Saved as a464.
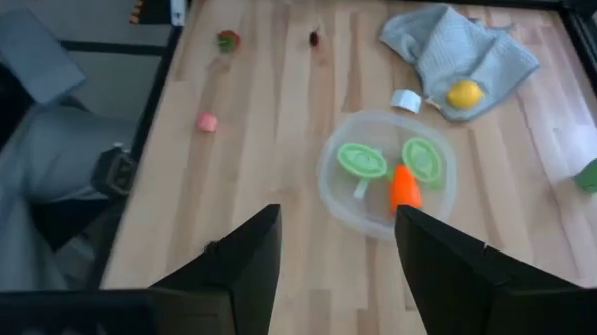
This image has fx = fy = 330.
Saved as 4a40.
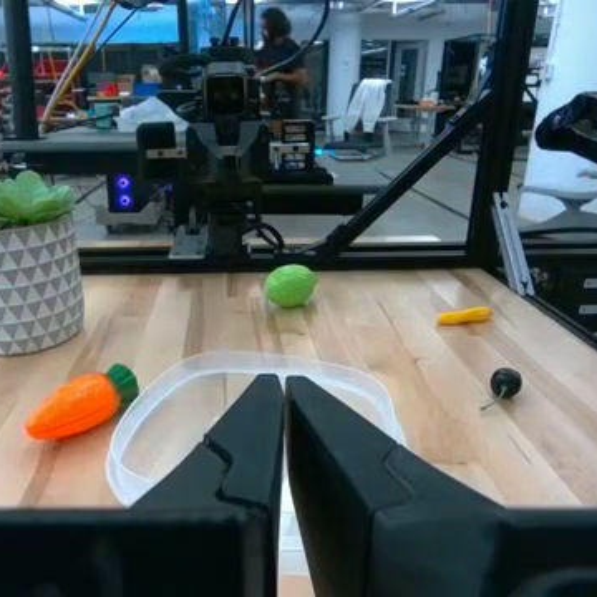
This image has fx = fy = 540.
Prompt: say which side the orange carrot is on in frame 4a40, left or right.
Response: Left

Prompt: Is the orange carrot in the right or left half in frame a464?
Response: Right

